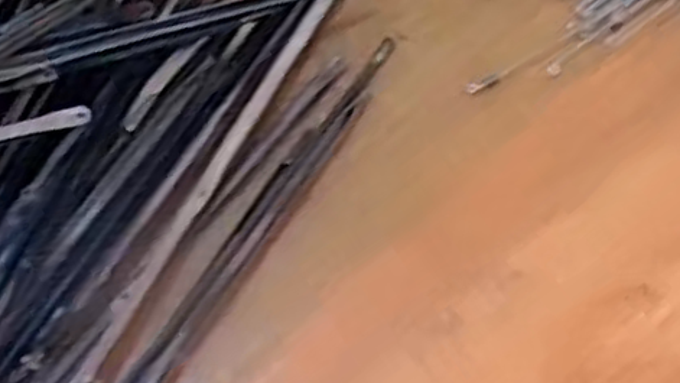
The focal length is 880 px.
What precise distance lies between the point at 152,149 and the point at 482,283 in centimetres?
9.7

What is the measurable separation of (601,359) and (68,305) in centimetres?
13.8

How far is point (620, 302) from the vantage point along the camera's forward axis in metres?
0.238

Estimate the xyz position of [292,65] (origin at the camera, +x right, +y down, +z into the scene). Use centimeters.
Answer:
(-1.4, -3.7, 25.7)

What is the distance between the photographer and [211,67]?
25.4 centimetres

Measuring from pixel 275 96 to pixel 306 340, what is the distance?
2.79 inches

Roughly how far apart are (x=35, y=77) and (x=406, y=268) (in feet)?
0.354

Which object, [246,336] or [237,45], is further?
[237,45]

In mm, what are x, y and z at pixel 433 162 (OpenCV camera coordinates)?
(26, -8, 250)

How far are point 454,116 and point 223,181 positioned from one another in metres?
0.069

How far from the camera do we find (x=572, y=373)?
0.756ft

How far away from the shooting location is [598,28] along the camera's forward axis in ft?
0.876

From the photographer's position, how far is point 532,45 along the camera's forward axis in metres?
0.266

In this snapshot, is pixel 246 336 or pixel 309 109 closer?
pixel 246 336

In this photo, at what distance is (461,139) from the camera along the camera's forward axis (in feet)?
0.831

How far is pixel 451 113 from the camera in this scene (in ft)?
0.843

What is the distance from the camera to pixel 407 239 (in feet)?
0.790

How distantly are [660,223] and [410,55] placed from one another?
8.5cm

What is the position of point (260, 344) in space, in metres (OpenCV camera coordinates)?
(-0.020, 0.039, 0.229)

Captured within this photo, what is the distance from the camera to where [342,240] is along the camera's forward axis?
0.787 ft
